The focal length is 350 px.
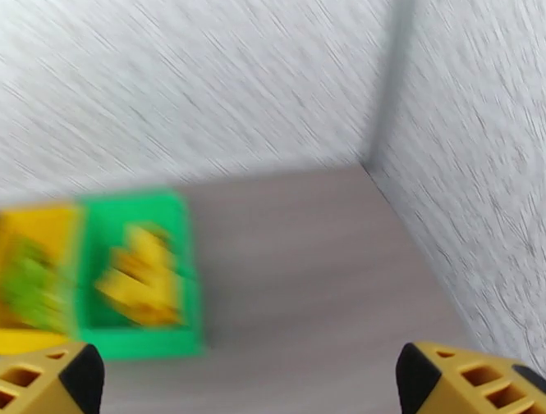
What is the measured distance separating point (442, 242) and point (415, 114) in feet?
0.663

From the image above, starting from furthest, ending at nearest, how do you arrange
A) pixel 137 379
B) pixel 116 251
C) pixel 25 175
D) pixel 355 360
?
pixel 25 175
pixel 116 251
pixel 355 360
pixel 137 379

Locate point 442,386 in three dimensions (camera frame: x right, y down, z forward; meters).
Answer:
(0.043, 0.045, 0.069)

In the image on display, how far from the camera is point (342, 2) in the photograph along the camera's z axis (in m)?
0.440

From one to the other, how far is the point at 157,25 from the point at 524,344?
25.16 inches

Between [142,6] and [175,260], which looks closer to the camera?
[175,260]

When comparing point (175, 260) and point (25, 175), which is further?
point (25, 175)

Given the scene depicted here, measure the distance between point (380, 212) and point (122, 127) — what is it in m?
0.398

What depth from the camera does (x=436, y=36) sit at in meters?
0.405

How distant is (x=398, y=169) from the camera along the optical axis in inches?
22.36

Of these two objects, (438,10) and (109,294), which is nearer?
(109,294)

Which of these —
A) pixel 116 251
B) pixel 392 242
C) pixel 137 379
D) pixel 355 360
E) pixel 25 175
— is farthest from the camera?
pixel 25 175

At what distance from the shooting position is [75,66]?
1.283ft

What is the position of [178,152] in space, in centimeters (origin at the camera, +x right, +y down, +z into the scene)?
(-14.9, -8.5, 53.2)

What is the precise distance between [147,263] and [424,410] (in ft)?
1.007

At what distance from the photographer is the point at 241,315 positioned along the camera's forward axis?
1.152ft

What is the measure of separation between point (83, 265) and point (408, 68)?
524 millimetres

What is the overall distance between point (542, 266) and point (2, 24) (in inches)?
29.92

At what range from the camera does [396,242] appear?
17.03 inches

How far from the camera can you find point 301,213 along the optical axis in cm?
47.2

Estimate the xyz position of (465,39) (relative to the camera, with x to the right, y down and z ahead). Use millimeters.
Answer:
(256, -215, 355)

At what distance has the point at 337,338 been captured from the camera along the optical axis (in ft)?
1.087

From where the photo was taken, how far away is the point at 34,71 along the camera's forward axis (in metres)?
0.371
